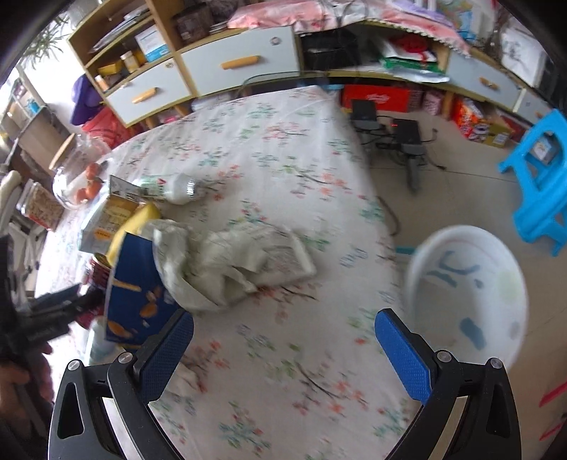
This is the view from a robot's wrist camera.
Which is the closer of the two, the spot at pixel (203,226) or the spot at pixel (275,297)? Answer: In the comparison between the spot at pixel (203,226) and the spot at pixel (275,297), the closer to the camera is the spot at pixel (275,297).
Need depth of the spot at pixel (110,256) from the camera. Use centimeters. Answer: The estimated depth of the spot at pixel (110,256) from the camera is 15.9 cm.
How far is the spot at pixel (203,226) away from the spot at pixel (193,189), in centimeters? Answer: The spot at pixel (193,189) lies at a distance from the spot at pixel (203,226) of about 4.2 cm.
